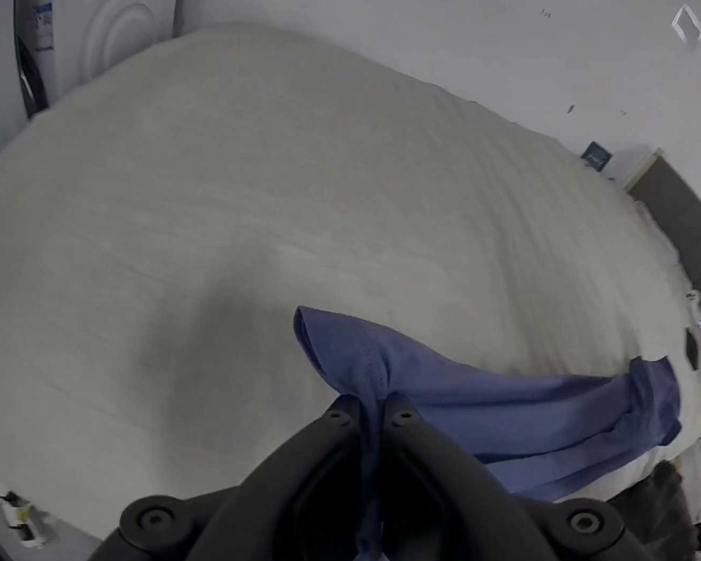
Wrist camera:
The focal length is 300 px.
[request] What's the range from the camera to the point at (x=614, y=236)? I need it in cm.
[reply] Approximately 63.6 centimeters
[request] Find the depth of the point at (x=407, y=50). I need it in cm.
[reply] Approximately 85.0 centimeters
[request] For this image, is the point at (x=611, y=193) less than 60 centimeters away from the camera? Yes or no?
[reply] No
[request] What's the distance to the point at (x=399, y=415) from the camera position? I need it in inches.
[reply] Approximately 3.6 inches
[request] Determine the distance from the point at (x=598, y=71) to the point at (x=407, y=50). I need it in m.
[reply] Approximately 0.818 meters
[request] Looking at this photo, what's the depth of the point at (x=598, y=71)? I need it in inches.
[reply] Approximately 29.1 inches
